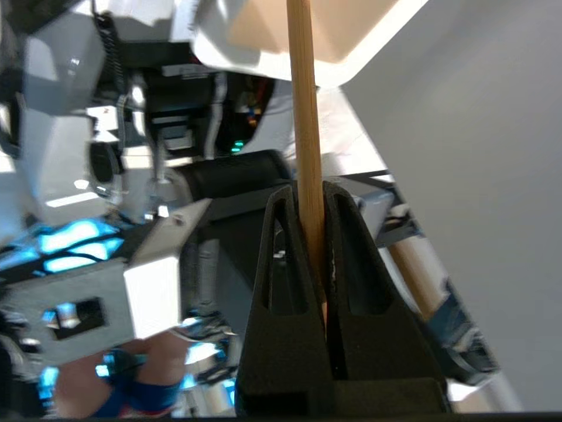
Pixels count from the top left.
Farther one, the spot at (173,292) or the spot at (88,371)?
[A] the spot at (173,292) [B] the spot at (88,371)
B
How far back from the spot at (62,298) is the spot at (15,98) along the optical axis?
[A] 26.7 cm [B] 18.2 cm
B
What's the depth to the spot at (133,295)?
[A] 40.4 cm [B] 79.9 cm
A
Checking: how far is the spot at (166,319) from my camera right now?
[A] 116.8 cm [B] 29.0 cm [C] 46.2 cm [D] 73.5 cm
C
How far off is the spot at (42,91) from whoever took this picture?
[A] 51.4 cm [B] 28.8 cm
A
